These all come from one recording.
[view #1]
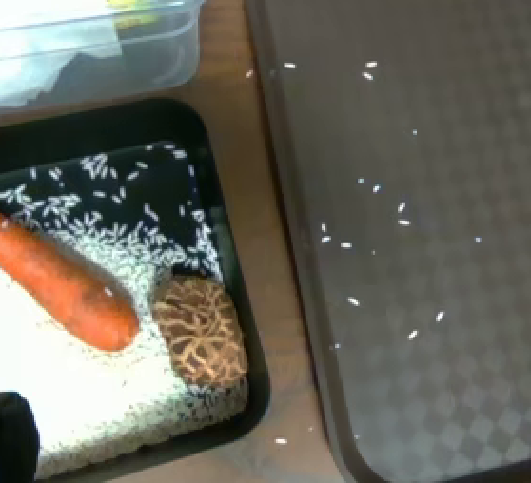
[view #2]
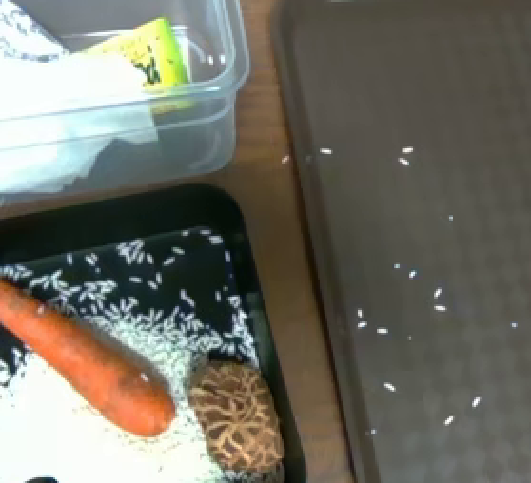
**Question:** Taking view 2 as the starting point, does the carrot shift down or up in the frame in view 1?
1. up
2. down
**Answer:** 1

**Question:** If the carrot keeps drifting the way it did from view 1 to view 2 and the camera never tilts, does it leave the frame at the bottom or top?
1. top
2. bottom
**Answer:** 2

